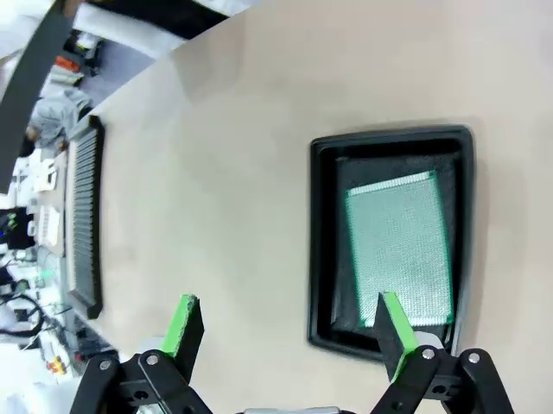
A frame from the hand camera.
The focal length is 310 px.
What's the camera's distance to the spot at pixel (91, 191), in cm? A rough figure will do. 62 centimetres
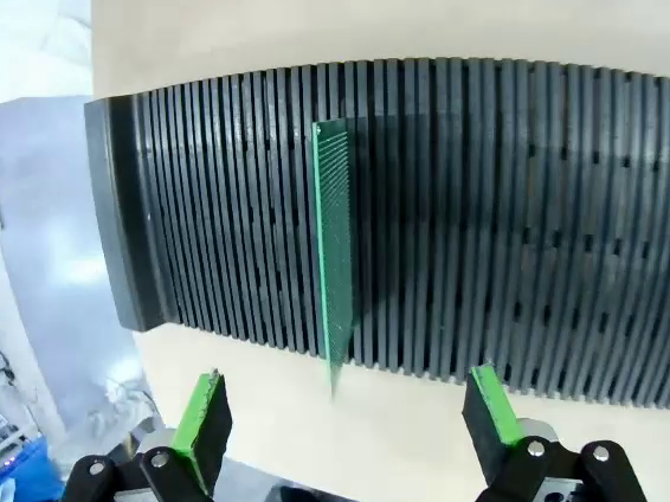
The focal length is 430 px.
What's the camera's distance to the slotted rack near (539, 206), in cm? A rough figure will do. 19 centimetres
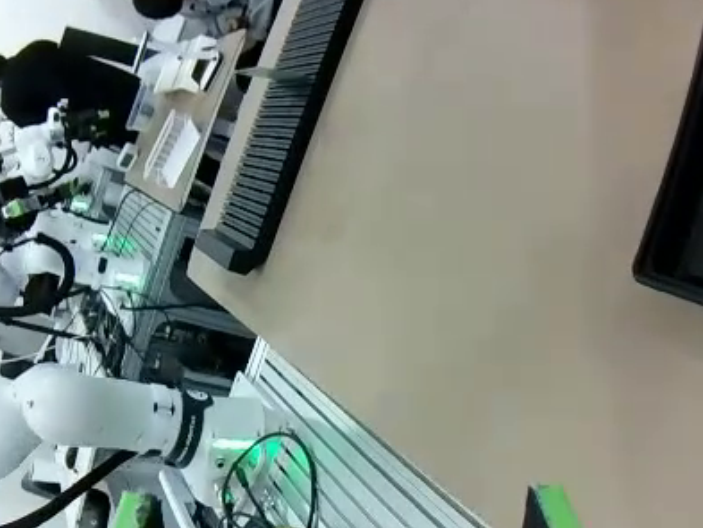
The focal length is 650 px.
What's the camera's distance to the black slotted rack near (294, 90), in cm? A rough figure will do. 89 centimetres
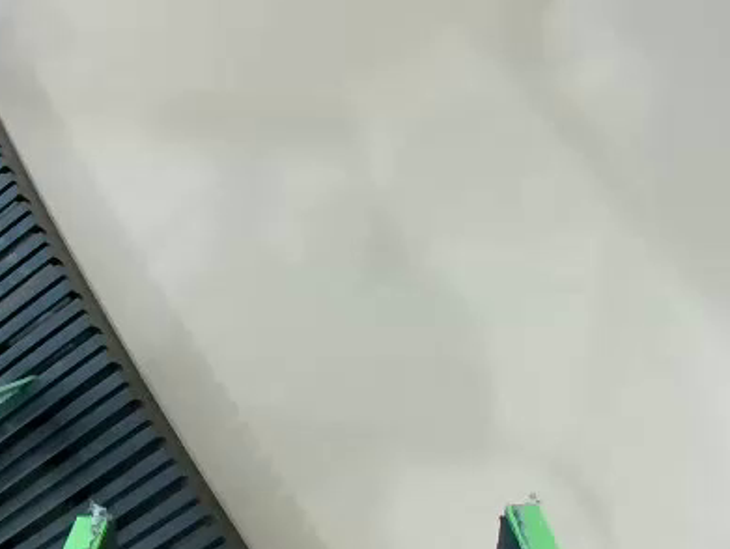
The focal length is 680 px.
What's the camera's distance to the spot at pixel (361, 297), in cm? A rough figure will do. 25 centimetres
